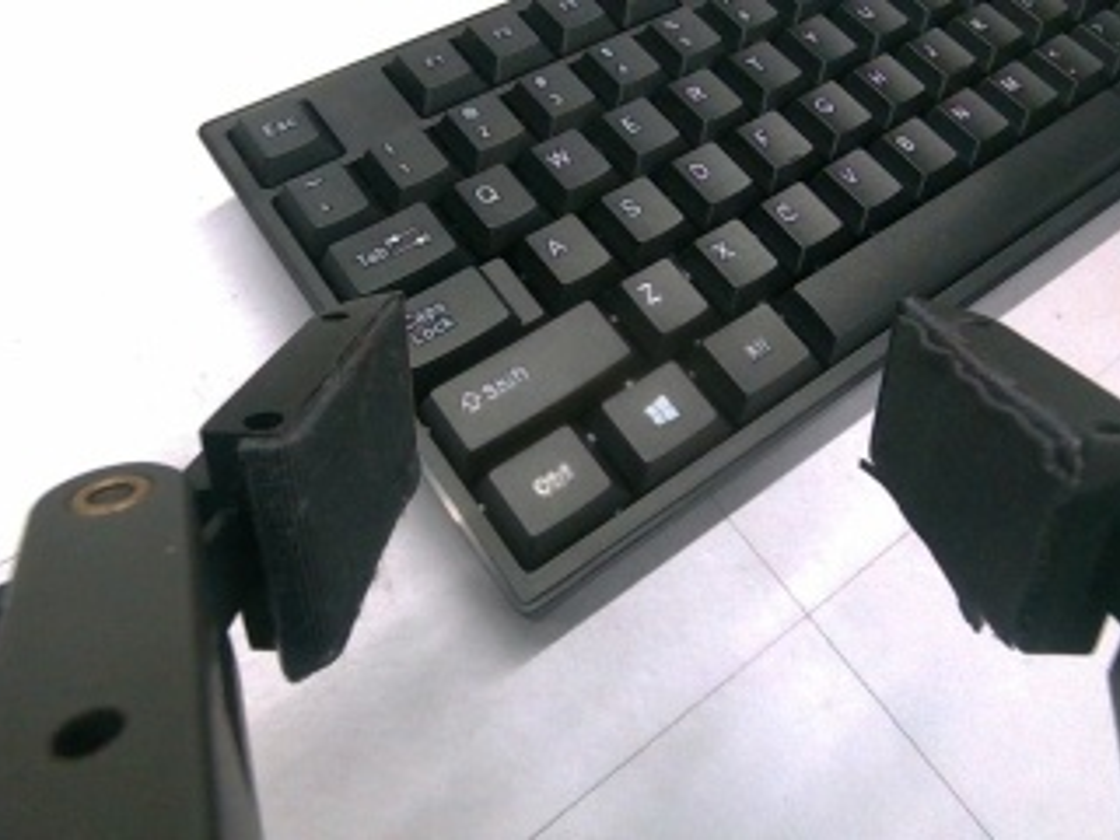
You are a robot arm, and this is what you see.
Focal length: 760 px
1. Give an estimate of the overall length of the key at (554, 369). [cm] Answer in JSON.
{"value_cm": 4}
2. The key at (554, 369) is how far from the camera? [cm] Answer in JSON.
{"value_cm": 14}
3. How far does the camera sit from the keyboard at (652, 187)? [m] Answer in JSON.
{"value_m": 0.16}
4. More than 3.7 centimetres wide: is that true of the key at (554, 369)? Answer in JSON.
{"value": false}
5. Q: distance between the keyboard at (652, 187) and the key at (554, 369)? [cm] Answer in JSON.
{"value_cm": 5}
